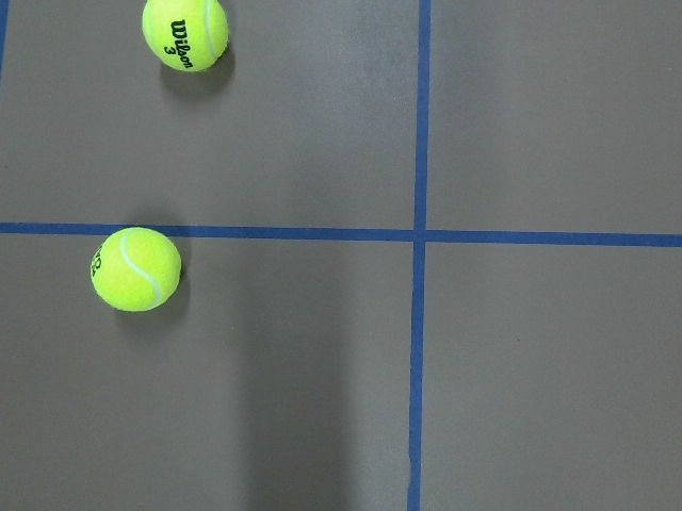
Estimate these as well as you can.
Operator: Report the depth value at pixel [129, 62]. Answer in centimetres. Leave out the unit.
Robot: 45.2
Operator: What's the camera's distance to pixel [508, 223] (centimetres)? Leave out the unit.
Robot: 40.9
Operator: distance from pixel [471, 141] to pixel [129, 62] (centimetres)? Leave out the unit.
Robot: 31.8
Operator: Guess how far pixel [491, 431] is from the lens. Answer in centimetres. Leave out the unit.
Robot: 39.7
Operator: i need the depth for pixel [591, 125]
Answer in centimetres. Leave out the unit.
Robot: 40.9
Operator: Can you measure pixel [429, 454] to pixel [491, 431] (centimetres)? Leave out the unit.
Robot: 5.3
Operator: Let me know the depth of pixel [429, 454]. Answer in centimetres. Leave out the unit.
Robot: 40.1
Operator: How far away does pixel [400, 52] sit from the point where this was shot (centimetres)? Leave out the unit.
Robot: 42.9
